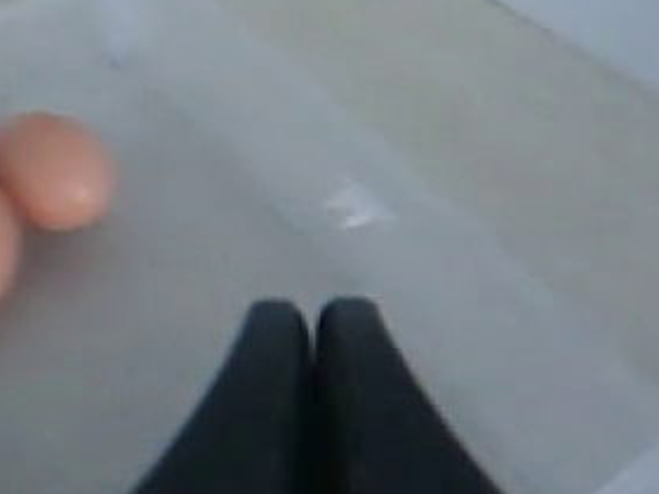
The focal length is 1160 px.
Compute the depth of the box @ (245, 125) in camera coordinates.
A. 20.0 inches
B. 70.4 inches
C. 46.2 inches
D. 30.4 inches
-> A
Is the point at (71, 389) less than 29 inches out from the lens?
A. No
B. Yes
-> B
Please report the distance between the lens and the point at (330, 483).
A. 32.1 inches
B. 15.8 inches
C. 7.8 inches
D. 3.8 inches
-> D
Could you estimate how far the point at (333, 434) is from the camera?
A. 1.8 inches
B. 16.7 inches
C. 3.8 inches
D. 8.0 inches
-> C
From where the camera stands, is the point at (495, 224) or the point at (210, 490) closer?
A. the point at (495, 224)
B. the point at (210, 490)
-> B
